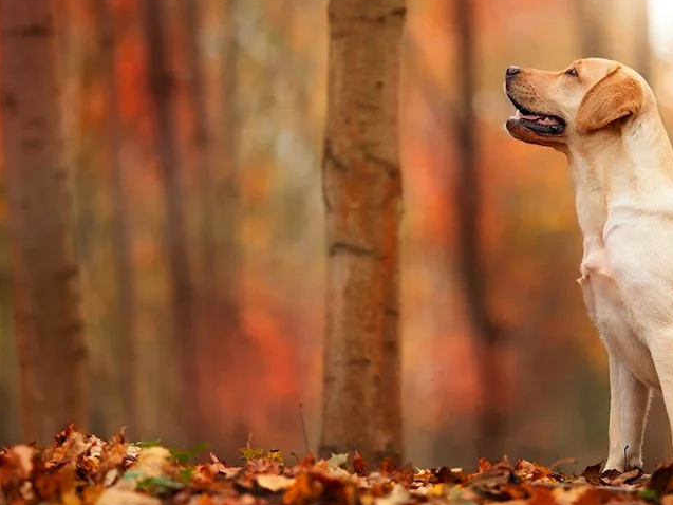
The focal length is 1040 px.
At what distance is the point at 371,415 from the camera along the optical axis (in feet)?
21.4

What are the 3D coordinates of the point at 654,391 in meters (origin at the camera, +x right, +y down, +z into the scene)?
(1.77, 0.77, 5.74)

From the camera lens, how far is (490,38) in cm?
2562

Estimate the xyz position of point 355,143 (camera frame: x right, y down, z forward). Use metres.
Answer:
(0.12, -0.68, 6.49)

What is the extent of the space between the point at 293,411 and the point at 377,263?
25.5 meters

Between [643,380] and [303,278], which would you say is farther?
[303,278]

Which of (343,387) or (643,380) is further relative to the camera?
(343,387)

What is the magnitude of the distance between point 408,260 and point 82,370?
21503 millimetres

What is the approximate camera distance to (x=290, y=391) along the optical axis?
1252 inches

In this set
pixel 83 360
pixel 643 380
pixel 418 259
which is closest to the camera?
pixel 643 380

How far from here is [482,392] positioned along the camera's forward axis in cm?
1998

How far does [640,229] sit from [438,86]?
733 inches

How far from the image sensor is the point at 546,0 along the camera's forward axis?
2409 centimetres

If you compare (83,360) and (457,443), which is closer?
(83,360)

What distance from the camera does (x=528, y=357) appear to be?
28.5 m

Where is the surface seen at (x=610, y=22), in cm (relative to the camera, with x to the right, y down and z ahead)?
(484, -407, 1821)

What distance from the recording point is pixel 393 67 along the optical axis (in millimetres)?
6657

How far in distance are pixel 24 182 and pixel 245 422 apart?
17.1 meters

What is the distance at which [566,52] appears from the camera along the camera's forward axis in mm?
26422

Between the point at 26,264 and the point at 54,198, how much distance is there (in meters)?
0.58

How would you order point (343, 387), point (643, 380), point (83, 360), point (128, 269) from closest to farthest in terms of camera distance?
point (643, 380)
point (343, 387)
point (83, 360)
point (128, 269)

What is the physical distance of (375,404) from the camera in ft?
21.4

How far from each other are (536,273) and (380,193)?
2190 cm
